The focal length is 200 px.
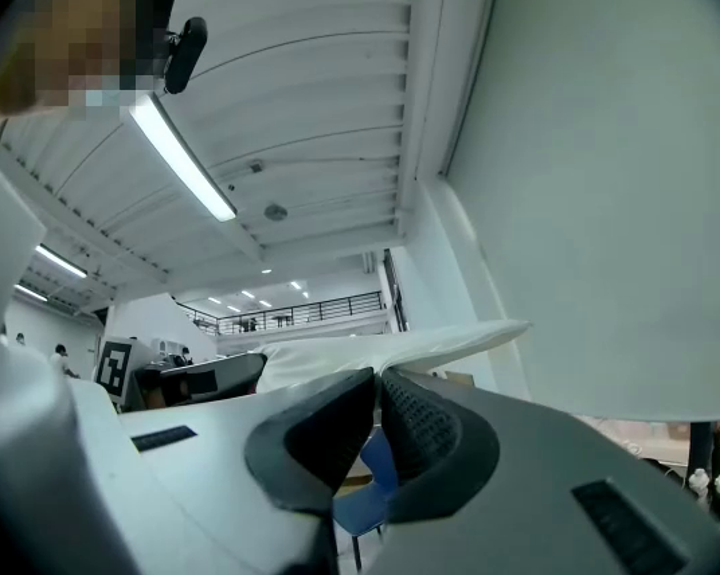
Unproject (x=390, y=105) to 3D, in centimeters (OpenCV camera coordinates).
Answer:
(18.4, -127.9, 111.3)

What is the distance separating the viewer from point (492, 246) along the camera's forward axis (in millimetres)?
1055

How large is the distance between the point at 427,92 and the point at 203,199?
5.620ft

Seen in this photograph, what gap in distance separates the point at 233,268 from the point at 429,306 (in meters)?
2.473

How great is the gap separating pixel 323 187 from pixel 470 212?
1.310 meters

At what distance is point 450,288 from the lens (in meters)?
1.375

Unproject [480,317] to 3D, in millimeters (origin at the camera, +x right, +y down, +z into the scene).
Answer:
(695, 185, 1062)

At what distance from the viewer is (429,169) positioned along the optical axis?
4.657ft

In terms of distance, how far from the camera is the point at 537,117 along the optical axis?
1.514ft

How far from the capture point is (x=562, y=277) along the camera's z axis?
1.955 feet

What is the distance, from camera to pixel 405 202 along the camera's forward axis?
1.853 metres

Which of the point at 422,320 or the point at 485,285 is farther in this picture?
the point at 422,320

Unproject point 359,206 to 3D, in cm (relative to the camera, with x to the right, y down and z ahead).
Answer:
(-1.7, -87.2, 208.7)

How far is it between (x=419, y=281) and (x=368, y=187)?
1124 millimetres

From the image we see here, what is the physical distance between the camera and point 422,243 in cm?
181.6

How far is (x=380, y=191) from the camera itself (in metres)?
1.916

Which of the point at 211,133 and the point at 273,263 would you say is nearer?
the point at 211,133

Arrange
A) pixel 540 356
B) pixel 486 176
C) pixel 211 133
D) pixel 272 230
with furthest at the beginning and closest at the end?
1. pixel 272 230
2. pixel 211 133
3. pixel 486 176
4. pixel 540 356

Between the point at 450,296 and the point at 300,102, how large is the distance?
1.704 metres

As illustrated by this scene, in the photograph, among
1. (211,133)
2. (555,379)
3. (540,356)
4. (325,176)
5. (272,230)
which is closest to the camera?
(555,379)

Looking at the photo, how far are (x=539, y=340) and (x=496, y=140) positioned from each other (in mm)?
1048

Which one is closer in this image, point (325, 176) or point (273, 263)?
point (325, 176)

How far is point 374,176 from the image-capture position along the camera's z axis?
1.728 meters
